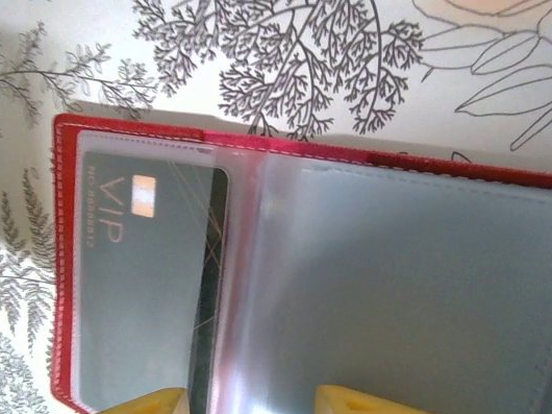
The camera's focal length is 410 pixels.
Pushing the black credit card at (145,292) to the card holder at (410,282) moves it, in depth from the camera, closer
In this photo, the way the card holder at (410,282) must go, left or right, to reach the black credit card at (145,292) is left.
